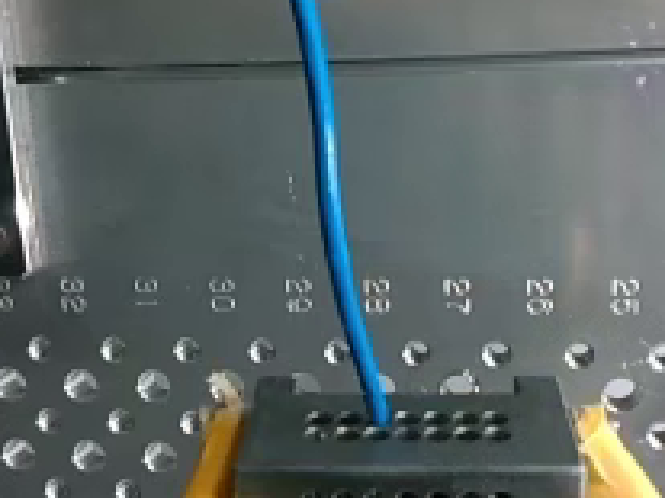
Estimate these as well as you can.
### Say the depth of pixel (281, 428).
It's 11.8 centimetres away.

### Work out how far pixel (493, 329) is from the camera's viewpoint.
Maybe 23.5 centimetres.

### Is the separation between pixel (62, 107) and the camera under 40 centimetres?
yes

### How far away from the viewer does pixel (20, 441) sit?
It's roughly 26.7 centimetres from the lens.

### Tell me the distance between the camera and pixel (213, 367).
It's about 25.2 centimetres away.

### What's the depth to pixel (216, 338)?
Roughly 25.0 centimetres from the viewpoint.

